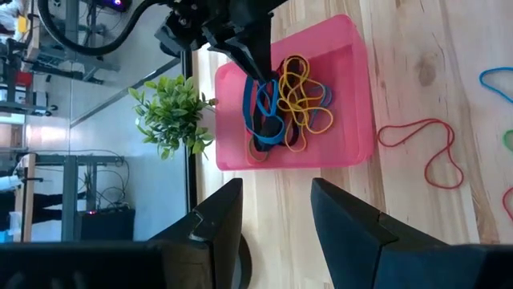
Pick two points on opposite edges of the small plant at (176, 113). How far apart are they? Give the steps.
Real size: about 12.1 cm
Endpoints: (168, 78), (183, 143)
Size in the image = sqrt((183 - 168)^2 + (143 - 78)^2) = 67 px
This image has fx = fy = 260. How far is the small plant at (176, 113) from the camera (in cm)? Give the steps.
Distance from the camera = focal length * real size / size in the image = 260 * 12.1 / 67 = 47.0 cm
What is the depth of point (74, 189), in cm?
266.4
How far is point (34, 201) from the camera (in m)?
2.56
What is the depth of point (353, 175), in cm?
35.7
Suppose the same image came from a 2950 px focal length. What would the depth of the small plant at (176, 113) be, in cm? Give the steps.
Distance from the camera = focal length * real size / size in the image = 2950 * 12.1 / 67 = 532.8 cm
